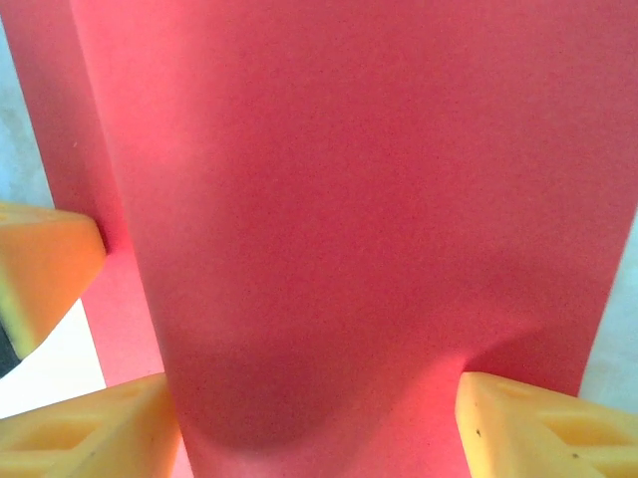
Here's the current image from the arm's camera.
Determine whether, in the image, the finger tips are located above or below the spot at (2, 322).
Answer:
Below
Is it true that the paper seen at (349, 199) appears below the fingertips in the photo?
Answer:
No
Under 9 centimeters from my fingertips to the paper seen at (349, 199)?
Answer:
Yes
